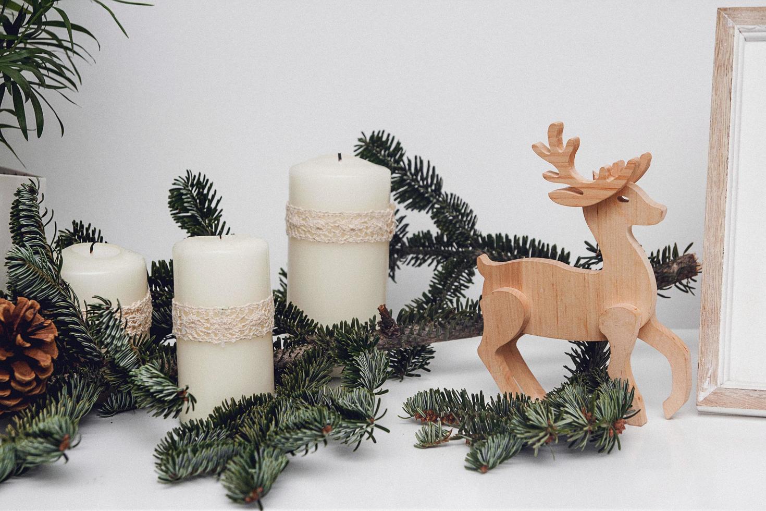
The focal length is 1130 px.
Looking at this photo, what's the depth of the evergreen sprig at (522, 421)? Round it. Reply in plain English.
Roughly 73 centimetres from the viewpoint.
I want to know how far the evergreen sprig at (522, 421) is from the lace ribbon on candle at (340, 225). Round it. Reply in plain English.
22 centimetres or so.
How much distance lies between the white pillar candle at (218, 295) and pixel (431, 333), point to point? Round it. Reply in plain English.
Close to 18 centimetres.
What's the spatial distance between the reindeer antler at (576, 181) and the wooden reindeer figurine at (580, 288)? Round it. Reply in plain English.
It comes to 7 centimetres.
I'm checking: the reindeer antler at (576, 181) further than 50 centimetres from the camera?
Yes.
